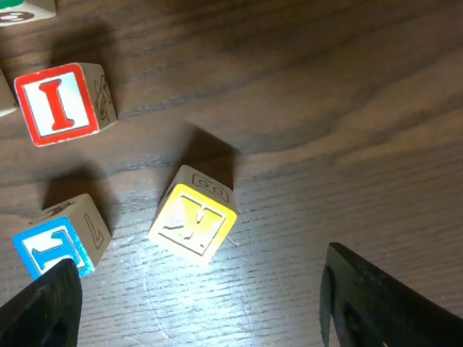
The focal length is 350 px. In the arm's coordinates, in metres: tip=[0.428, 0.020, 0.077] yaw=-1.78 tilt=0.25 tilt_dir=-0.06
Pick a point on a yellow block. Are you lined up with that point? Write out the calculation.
Yellow block: pixel (196, 220)
Going straight down, the gripper lands at: (196, 211)
Gap right in the picture: about 0.000 m
Gap up in the picture: about -0.005 m
Picture right, in the arm's axes = (cos(yaw), sin(yaw)) = (cos(-1.78), sin(-1.78)) = (-0.208, -0.978)
Picture up, in the arm's axes = (-sin(yaw), cos(yaw)) = (0.978, -0.208)
Move = gap right * picture right + gap up * picture up = 0.000 * (-0.208, -0.978) + (-0.005) * (0.978, -0.208) = (-0.005, 0.001) m
Goal = tip + move = (0.428, 0.020) + (-0.005, 0.001) = (0.423, 0.021) m
Length of the move = sqrt((-0.005)^2 + 0.001^2) = 0.005 m
Lined up (within 0.02 m)? 0.005 < 0.02, so yes
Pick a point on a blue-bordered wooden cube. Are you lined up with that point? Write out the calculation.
Blue-bordered wooden cube: pixel (68, 234)
Going straight down, the gripper lands at: (196, 211)
Gap right in the picture: about -0.058 m
Gap up in the picture: about -0.013 m
Picture right, in the arm's axes = (cos(yaw), sin(yaw)) = (cos(-1.78), sin(-1.78)) = (-0.208, -0.978)
Picture up, in the arm's axes = (-sin(yaw), cos(yaw)) = (0.978, -0.208)
Move = gap right * picture right + gap up * picture up = -0.058 * (-0.208, -0.978) + (-0.013) * (0.978, -0.208) = (-0.001, 0.059) m
Goal = tip + move = (0.428, 0.020) + (-0.001, 0.059) = (0.427, 0.079) m
Length of the move = sqrt((-0.001)^2 + 0.059^2) = 0.059 m
Lined up (within 0.02 m)? 0.059 >= 0.02, so no
